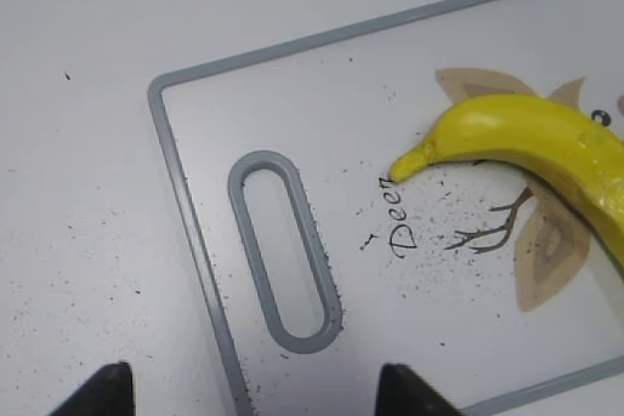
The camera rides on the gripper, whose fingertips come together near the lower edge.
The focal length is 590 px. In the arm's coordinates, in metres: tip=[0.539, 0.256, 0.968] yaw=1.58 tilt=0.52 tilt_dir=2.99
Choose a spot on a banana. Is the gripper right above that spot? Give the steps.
Banana: at (531, 132)
Going straight down, the gripper lands at: (217, 367)
Gap right in the picture ≈ 0.153 m
Gap up in the picture ≈ 0.118 m
Picture right, in the arm's axes = (cos(yaw), sin(yaw)) = (cos(1.58), sin(1.58)) = (-0.009, 1.000)
Picture up, in the arm's axes = (-sin(yaw), cos(yaw)) = (-1.000, -0.009)
Move = gap right × picture right + gap up × picture up = 0.153 × (-0.009, 1.000) + 0.118 × (-1.000, -0.009) = (-0.119, 0.152) m
Target = tip + move = (0.539, 0.256) + (-0.119, 0.152) = (0.420, 0.408) m
Length of the move = √((-0.119)² + 0.152²) = 0.193 m
Lined up (within 0.02 m)? 0.193 ≥ 0.02, so no
